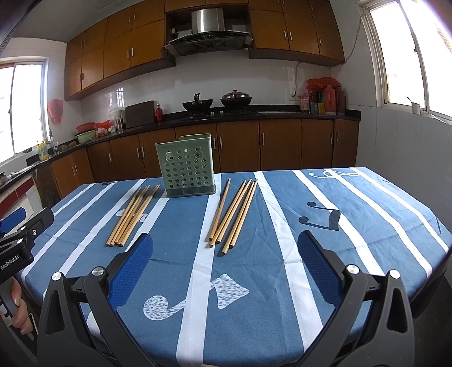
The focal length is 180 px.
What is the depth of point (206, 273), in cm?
21.7
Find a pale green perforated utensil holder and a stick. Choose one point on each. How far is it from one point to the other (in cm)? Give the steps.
Pale green perforated utensil holder: at (186, 161), depth ≈ 39.4 cm
Stick: at (225, 192), depth ≈ 42.4 cm
Gap in the image plane ≈ 11.7 cm
Depth gap = 42.4 − 39.4 = 3.0 cm
Straight-line distance = √(gap in the image plane² + depth gap²) = √(11.7² + 3.0²) = 12.1 cm
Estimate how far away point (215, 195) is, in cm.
43.1
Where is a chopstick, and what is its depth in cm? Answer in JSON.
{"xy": [123, 240], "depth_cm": 27.1}
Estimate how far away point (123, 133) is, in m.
1.457
